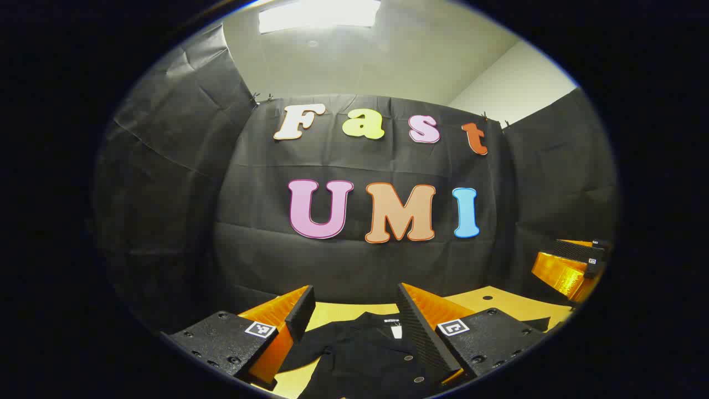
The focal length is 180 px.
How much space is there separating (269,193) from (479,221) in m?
1.082

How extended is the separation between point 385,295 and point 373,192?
54.1 centimetres

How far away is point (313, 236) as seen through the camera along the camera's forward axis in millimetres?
737

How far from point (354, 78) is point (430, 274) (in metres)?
2.344

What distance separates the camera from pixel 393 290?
2.270 feet

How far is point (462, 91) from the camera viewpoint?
1.548 meters

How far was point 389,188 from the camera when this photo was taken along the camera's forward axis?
0.769 meters

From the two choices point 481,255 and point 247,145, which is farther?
point 247,145

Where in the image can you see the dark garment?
(365, 354)

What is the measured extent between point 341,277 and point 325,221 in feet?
0.945

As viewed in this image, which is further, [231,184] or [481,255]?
[231,184]

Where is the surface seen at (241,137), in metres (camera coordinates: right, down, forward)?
(-0.697, -0.450, 0.847)

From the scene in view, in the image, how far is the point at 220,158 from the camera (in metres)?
0.695

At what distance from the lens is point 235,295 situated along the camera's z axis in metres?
0.643

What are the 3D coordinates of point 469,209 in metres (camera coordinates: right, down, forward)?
(0.583, 0.044, 0.747)

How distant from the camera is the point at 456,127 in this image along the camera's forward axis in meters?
0.866

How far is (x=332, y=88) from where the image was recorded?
6.057 feet

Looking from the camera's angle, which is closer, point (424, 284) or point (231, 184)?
point (424, 284)
